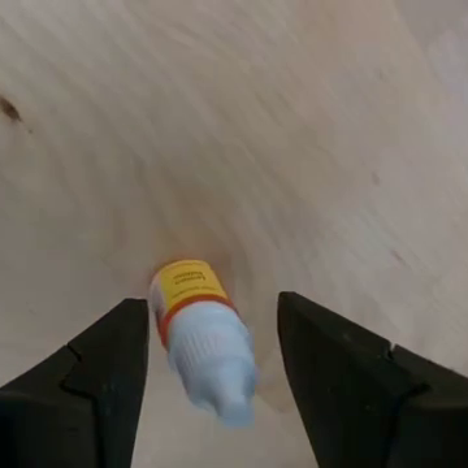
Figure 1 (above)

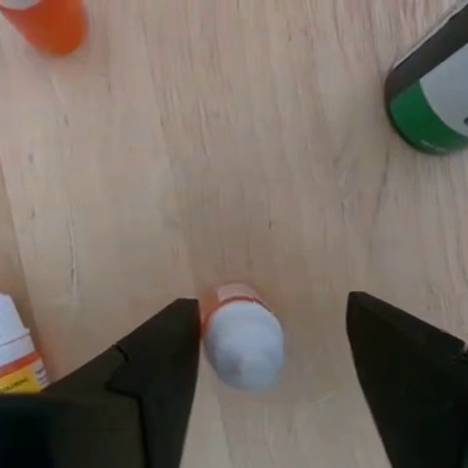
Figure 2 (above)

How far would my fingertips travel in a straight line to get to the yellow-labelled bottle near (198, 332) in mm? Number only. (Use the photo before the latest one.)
27

